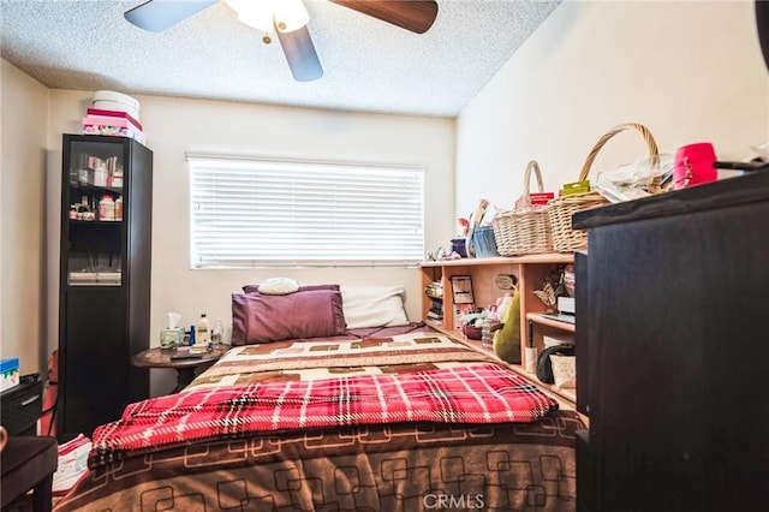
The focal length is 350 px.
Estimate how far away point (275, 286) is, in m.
2.371
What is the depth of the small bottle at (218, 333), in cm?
245.5
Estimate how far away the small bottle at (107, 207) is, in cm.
223.0
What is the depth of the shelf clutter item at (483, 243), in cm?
178.7
